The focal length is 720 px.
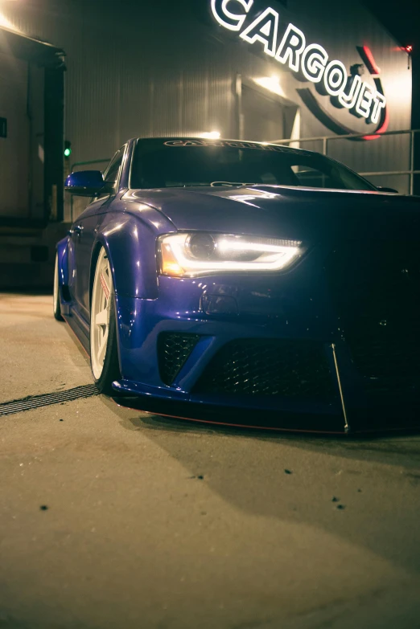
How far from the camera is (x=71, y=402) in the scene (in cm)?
330

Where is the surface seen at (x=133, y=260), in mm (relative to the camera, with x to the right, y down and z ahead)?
(-308, -216, 2877)

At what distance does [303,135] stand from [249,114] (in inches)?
80.4

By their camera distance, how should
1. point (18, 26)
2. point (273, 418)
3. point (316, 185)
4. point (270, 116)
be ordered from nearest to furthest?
1. point (273, 418)
2. point (316, 185)
3. point (18, 26)
4. point (270, 116)

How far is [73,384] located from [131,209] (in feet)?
3.33

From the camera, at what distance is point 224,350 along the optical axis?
8.68 ft

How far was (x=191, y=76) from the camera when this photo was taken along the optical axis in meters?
14.4

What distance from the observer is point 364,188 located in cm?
422

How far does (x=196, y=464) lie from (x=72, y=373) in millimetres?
1726

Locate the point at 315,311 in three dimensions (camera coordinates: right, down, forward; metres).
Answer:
(0.38, -0.01, 2.59)

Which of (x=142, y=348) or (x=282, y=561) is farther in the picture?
(x=142, y=348)

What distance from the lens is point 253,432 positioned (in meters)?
2.79

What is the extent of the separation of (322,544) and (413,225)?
1.46 metres

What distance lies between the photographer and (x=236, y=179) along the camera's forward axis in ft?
13.0

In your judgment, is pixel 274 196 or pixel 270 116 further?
pixel 270 116

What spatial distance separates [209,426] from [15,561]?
1.27 meters

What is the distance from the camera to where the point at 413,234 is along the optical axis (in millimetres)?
2766

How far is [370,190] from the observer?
13.4ft

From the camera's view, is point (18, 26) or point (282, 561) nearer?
point (282, 561)

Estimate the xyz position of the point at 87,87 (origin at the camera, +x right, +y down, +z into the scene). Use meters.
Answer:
(-2.04, -3.79, 11.94)

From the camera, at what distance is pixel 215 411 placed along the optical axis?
2982 mm

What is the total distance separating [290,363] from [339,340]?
0.20m

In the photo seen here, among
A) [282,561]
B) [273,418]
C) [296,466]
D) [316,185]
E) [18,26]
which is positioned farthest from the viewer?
[18,26]
